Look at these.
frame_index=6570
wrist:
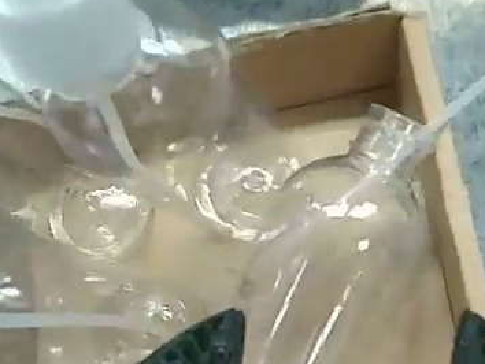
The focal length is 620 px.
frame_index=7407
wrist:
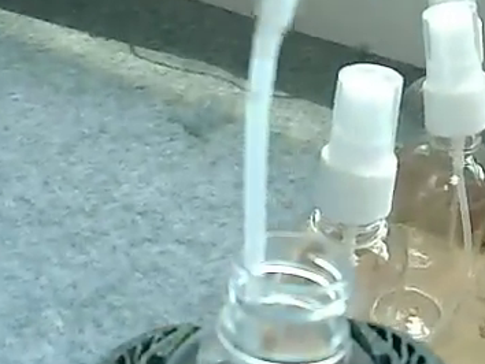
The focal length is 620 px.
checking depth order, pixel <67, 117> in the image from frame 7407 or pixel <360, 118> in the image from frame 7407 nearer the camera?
Weighing pixel <67, 117> in the image from frame 7407 against pixel <360, 118> in the image from frame 7407 for camera distance, the nearer is pixel <360, 118> in the image from frame 7407.
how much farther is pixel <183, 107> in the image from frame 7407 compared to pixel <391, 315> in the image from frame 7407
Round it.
Measured from the camera, pixel <183, 107> in the image from frame 7407 sits behind pixel <391, 315> in the image from frame 7407 by 16 cm.
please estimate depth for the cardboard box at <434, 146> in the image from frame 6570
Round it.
The camera sees the cardboard box at <434, 146> in the image from frame 6570 at a depth of 15 cm.
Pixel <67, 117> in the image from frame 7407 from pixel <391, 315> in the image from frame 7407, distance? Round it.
As the crow flies, pixel <67, 117> in the image from frame 7407 to pixel <391, 315> in the image from frame 7407 is 26 cm.
